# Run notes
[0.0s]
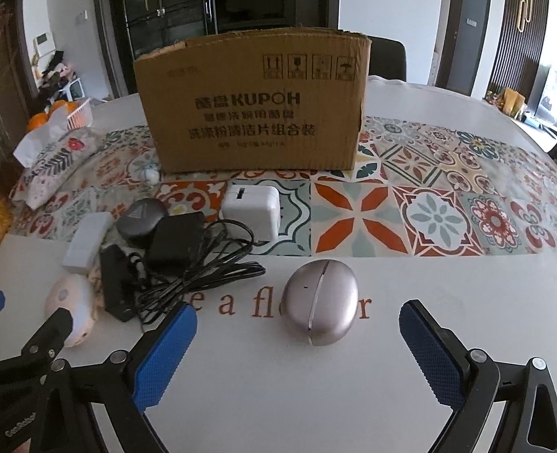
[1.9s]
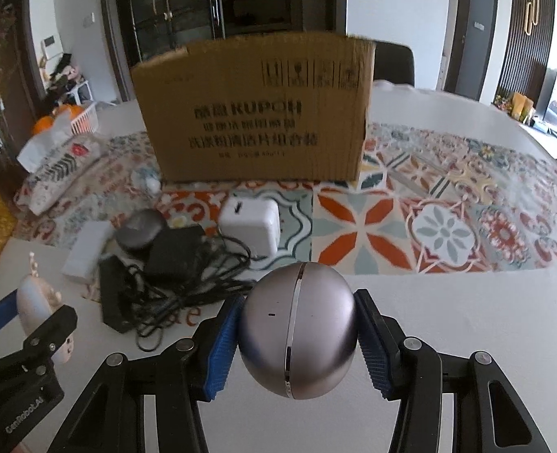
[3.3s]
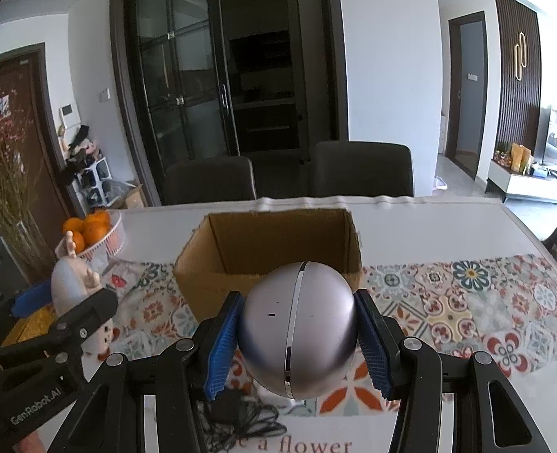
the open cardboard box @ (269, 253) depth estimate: 419mm
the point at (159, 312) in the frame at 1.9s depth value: 163mm
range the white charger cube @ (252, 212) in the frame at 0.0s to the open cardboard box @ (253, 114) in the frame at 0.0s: 104mm
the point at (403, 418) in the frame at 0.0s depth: 116mm
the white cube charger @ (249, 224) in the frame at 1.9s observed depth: 184mm
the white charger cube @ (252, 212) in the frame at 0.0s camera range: 193mm
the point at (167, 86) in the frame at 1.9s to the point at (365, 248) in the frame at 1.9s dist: 239mm
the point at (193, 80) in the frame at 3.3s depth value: 1424mm
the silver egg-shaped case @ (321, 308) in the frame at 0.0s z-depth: 150mm
